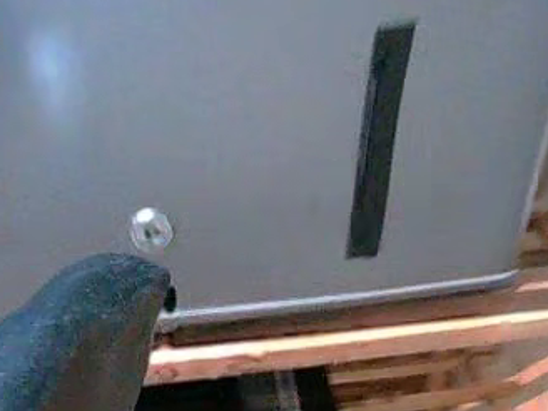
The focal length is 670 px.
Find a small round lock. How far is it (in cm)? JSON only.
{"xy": [151, 229], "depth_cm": 31.7}
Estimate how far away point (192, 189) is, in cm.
31.3
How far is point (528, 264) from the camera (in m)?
0.41
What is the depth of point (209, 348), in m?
0.35
